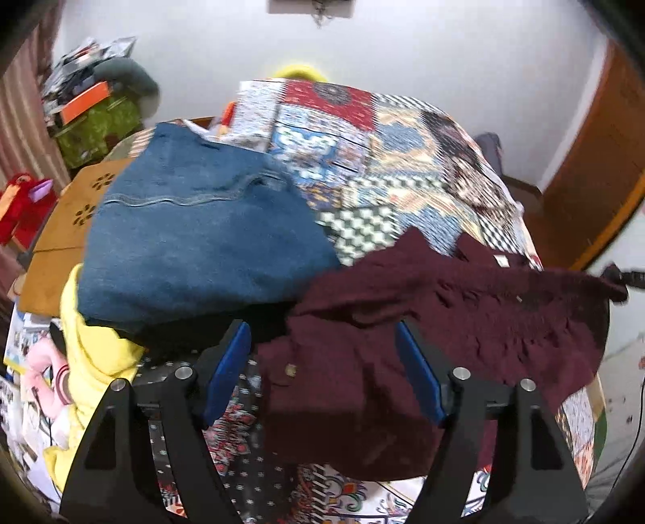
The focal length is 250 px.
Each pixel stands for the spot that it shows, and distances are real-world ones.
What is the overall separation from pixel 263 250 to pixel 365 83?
135.5 centimetres

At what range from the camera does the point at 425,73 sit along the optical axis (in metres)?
0.999

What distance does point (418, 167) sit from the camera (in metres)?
0.471

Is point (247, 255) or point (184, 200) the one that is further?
point (184, 200)

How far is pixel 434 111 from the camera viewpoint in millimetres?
605

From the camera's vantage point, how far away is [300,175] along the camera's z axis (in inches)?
18.50

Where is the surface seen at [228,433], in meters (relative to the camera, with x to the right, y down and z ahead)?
(-0.096, 0.177, 0.192)

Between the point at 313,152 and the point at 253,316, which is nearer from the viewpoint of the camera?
the point at 253,316

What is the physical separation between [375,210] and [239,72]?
1.257m

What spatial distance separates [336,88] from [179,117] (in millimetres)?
1195

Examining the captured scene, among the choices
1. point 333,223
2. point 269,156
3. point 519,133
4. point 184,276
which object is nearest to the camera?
point 184,276

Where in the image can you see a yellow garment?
(96, 351)

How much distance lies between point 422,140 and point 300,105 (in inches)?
11.85

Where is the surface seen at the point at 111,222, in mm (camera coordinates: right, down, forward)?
(-189, -33, 159)

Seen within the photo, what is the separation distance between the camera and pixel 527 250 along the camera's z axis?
461 mm

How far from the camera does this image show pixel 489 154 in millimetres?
1186

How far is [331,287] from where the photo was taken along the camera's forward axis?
0.192m

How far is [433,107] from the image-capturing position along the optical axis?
61.7cm
